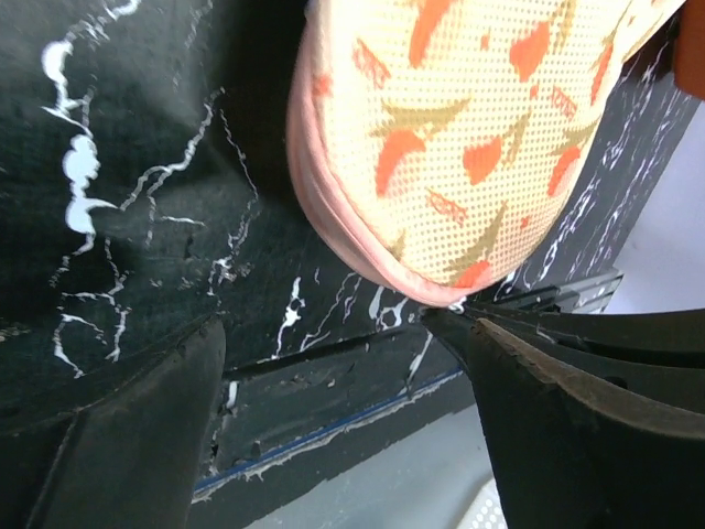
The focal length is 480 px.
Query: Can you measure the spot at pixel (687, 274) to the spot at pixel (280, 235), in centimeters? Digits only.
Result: 67.0
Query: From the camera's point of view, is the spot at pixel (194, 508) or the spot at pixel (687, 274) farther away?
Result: spot at pixel (687, 274)
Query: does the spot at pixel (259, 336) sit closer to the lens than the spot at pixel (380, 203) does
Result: no
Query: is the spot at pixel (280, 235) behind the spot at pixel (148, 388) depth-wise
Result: yes
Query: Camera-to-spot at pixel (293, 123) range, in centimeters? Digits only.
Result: 13.7
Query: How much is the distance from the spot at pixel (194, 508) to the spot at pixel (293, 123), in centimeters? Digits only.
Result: 20.6
